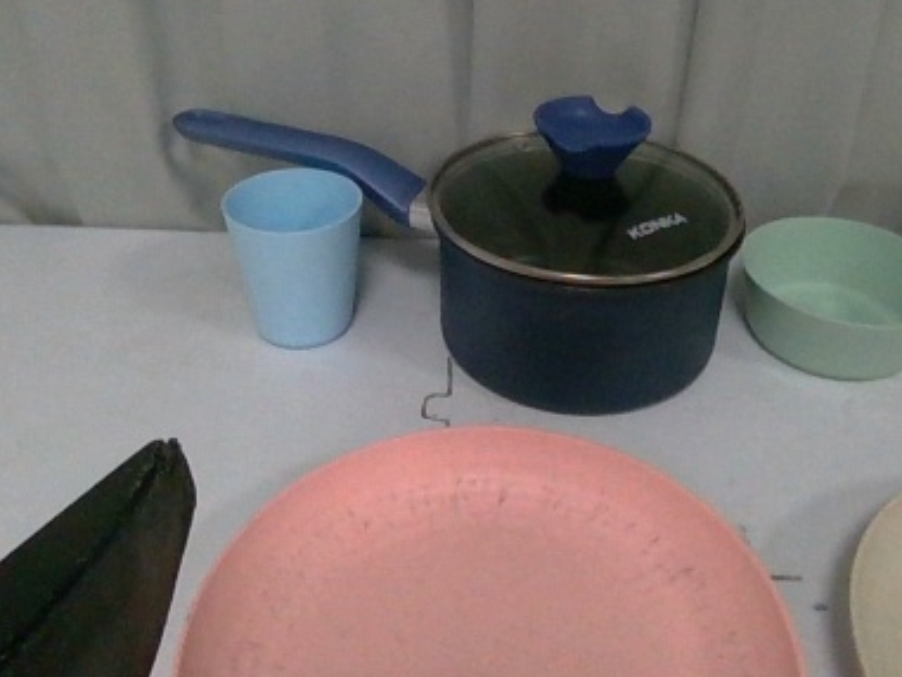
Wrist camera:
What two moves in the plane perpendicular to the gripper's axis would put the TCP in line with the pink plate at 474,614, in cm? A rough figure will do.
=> left by 1, down by 25
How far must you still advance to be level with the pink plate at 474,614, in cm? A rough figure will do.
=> 18
